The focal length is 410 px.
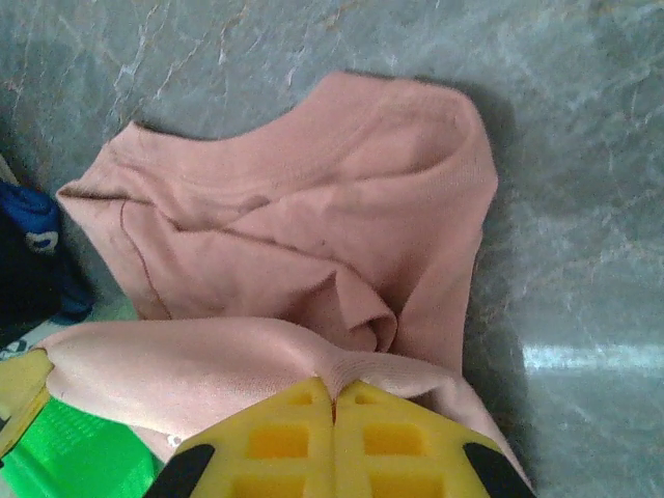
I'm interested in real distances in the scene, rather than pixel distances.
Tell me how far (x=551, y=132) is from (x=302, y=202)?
0.310ft

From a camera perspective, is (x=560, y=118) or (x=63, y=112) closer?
(x=560, y=118)

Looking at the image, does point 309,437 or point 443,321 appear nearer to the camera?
point 309,437

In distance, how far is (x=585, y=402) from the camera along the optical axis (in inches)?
5.90

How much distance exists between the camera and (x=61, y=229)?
0.347 metres

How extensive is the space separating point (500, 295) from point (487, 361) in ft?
0.109

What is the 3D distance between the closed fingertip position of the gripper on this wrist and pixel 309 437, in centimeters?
2.7

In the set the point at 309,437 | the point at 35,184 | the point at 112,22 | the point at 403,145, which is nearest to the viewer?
the point at 309,437

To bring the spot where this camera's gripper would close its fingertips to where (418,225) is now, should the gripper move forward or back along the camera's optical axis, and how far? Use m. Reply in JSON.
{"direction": "forward", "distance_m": 0.052}

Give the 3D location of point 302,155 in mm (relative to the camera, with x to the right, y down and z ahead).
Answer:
(-14, -37, 168)

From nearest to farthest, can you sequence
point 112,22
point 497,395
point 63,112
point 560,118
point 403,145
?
point 560,118 → point 403,145 → point 497,395 → point 112,22 → point 63,112

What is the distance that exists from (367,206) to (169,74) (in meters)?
0.127

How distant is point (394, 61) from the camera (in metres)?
0.138

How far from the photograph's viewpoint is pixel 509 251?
0.143 meters

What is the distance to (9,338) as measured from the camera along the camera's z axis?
31.8 centimetres

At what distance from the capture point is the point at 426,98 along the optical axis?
132 mm

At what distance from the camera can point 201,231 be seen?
0.218 meters

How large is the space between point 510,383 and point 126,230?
226mm

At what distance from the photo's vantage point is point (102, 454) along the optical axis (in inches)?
15.74

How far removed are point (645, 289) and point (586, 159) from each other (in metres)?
0.045

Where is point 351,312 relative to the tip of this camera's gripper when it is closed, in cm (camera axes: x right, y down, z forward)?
(0.6, -0.9, 6.7)

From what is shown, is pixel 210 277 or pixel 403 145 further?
pixel 210 277

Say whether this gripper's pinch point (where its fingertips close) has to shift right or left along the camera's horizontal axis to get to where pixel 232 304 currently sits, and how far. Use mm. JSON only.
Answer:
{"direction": "left", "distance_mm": 57}

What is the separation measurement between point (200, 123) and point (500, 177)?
14.5 centimetres

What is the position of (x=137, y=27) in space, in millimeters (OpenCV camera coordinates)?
(-99, -108, 199)

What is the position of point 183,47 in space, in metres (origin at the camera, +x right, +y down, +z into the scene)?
(-0.072, -0.093, 0.188)

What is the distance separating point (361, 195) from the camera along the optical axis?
15.2 cm
